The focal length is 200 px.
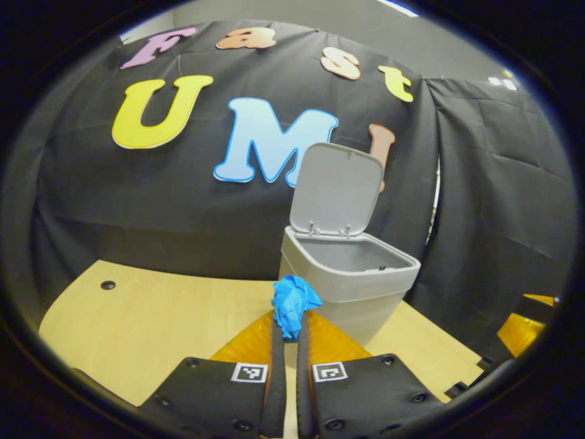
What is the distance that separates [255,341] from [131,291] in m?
0.599

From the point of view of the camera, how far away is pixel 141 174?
48.0cm

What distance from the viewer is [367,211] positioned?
1.542 feet

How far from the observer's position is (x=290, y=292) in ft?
0.417

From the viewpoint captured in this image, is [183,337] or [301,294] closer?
[301,294]

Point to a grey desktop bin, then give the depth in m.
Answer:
[352,283], 0.233 m

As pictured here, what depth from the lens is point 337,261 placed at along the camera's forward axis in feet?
1.539

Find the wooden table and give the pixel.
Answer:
(142, 323)

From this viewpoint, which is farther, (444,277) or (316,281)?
(444,277)

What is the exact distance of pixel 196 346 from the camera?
305 millimetres

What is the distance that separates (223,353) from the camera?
0.069 metres

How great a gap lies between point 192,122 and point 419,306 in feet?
4.263

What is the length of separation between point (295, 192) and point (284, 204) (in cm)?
26.8

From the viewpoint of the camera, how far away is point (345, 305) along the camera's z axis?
0.243 metres

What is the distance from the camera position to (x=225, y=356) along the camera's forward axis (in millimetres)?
67

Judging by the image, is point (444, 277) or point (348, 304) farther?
point (444, 277)

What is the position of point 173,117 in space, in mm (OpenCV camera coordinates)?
(-380, -381, 462)

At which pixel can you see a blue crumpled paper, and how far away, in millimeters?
(292, 303), 116 millimeters

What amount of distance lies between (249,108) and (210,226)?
0.463m

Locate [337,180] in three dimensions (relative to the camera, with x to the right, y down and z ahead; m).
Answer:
(0.101, -0.099, 0.416)
